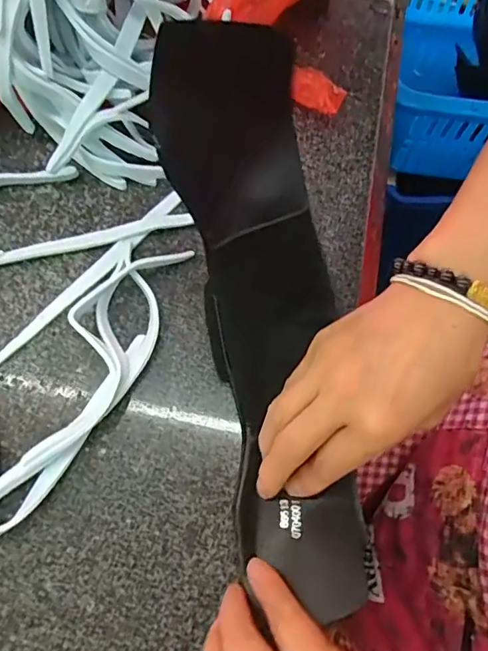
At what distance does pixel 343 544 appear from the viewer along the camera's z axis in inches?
11.01

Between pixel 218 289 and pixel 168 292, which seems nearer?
pixel 218 289

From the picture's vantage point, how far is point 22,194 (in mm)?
373

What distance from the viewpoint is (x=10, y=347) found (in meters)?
0.328

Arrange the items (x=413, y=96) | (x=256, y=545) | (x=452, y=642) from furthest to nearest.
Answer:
(x=413, y=96)
(x=452, y=642)
(x=256, y=545)

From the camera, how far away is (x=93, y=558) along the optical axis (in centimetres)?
28.8

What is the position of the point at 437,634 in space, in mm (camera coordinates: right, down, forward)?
(134, 213, 352)

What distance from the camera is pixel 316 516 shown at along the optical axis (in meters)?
0.289

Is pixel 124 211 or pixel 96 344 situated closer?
pixel 96 344

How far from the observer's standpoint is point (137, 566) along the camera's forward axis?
28.6cm

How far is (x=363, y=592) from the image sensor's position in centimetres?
26.3

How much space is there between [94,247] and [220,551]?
215 mm

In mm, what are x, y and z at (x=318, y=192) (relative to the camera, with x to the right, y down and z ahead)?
(55, -98, 375)

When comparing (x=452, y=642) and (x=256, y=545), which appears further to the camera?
(x=452, y=642)

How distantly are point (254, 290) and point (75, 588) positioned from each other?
0.195 meters

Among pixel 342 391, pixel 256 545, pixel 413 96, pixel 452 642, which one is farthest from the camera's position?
pixel 413 96

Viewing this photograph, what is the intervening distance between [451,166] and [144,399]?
58.2 centimetres

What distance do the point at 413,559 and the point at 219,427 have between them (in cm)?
18.3

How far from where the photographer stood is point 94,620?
0.908ft

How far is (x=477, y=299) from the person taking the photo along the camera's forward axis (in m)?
0.246

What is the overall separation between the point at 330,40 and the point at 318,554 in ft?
1.299

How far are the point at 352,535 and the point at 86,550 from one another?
0.150 m

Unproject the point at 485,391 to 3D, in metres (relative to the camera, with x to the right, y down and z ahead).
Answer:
(0.171, 0.047, 0.362)
